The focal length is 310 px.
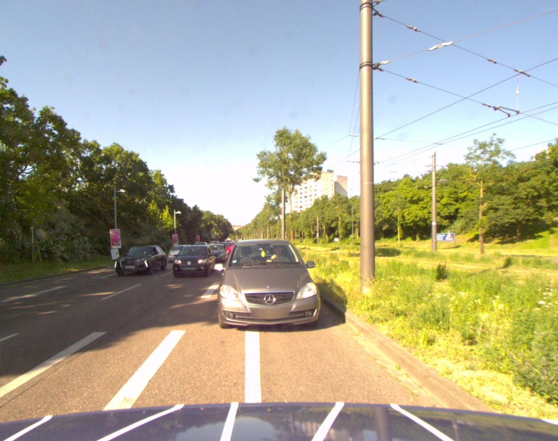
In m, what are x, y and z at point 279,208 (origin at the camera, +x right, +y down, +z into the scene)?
(-0.24, -1.11, 31.69)

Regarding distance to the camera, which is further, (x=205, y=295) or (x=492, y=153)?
(x=492, y=153)

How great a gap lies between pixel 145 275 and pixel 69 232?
12.3 metres

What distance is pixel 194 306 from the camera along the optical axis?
786 cm

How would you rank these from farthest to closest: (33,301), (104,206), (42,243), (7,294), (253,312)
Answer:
(104,206) → (42,243) → (7,294) → (33,301) → (253,312)

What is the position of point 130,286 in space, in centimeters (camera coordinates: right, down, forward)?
(-592, 259, 1137)

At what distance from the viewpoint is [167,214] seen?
50.3 meters

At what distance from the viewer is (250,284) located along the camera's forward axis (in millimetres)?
5114

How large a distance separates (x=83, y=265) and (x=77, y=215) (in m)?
8.60

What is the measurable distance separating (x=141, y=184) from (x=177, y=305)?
2466cm

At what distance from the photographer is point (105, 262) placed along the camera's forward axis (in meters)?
22.5

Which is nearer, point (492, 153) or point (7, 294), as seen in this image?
point (7, 294)

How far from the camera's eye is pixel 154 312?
711 cm

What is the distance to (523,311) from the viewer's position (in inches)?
238

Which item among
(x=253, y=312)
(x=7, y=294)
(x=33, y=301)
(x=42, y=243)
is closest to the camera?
(x=253, y=312)

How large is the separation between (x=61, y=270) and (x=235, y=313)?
1636cm

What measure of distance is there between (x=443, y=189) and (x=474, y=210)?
1236cm

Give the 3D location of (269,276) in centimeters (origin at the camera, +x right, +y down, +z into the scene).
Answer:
(-21, 101, 554)

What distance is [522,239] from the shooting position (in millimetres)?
39146

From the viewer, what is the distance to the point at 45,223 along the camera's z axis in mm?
21062

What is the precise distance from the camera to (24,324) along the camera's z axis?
593 cm

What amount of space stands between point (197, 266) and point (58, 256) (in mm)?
12878

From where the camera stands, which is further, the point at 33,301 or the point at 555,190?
the point at 555,190
